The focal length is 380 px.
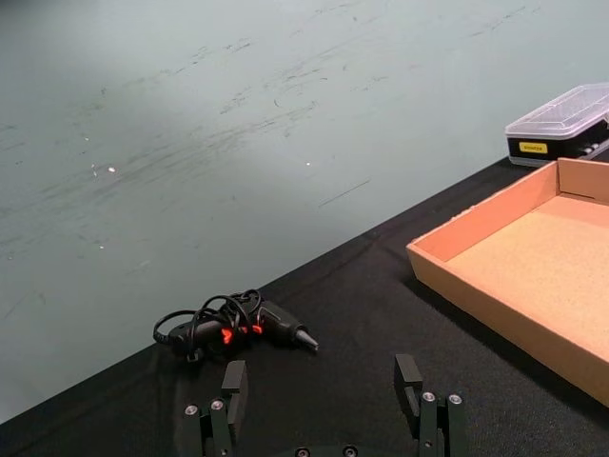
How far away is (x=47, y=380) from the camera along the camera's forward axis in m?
0.70

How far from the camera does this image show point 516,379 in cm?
24.2

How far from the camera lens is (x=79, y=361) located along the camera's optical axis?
708 millimetres

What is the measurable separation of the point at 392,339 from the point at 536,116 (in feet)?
1.23

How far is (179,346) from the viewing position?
0.35m

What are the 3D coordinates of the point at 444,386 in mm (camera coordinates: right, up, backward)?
(96, -112, -256)

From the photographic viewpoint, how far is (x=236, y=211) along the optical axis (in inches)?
28.07

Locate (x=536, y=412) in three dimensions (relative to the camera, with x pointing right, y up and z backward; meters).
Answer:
(0.136, -0.112, -0.219)

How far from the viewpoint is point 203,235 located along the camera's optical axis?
707mm

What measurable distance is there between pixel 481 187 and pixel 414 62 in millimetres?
366

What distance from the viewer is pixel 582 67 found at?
0.85 metres

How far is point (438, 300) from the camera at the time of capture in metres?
0.33

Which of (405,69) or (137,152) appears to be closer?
(137,152)

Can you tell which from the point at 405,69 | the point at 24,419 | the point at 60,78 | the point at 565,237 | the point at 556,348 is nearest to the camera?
the point at 556,348

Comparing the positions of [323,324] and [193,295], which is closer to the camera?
[323,324]

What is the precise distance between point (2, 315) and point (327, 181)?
62.9 centimetres

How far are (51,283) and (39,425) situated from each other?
1.116ft

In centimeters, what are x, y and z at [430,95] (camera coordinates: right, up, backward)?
(25.4, 25.9, -76.2)

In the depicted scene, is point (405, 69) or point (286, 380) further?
point (405, 69)

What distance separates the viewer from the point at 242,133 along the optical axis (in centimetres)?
67.4

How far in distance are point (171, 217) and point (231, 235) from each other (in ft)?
0.38

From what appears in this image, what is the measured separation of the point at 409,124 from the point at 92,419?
2.310 feet

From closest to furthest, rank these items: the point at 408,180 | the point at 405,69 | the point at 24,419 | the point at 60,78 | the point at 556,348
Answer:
1. the point at 556,348
2. the point at 24,419
3. the point at 60,78
4. the point at 405,69
5. the point at 408,180
